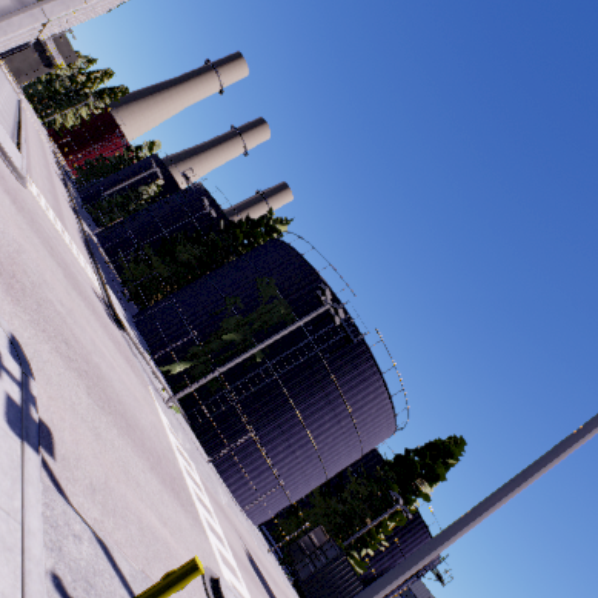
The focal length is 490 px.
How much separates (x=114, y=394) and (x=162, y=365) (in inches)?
652

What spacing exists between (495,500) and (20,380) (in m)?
7.60

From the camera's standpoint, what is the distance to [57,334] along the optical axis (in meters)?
11.9

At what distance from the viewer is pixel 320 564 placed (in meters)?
22.0

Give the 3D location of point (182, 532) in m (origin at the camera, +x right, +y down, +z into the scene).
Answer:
(-3.04, 6.07, 12.45)

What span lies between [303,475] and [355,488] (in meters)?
9.39

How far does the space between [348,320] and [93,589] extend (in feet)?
88.4

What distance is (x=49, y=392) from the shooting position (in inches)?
349

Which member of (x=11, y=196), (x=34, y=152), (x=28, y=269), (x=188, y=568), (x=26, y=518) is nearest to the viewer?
(x=26, y=518)

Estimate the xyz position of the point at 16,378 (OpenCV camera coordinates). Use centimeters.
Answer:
(-406, 116, 691)

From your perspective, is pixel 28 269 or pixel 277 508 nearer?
pixel 28 269

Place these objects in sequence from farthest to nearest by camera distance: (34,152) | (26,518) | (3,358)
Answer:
(34,152), (3,358), (26,518)

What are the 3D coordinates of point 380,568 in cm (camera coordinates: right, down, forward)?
(710, 2372, 4251)

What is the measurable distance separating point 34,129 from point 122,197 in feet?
38.9

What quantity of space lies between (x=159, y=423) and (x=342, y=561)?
10.6 meters

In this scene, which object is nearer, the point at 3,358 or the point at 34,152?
the point at 3,358

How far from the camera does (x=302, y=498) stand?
1448 inches

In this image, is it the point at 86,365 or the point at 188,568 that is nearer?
the point at 188,568

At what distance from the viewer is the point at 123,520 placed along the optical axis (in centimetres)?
870

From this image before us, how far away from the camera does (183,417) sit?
2886cm

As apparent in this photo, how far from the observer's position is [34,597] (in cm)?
427

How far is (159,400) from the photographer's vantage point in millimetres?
22942

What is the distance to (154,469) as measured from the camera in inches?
536
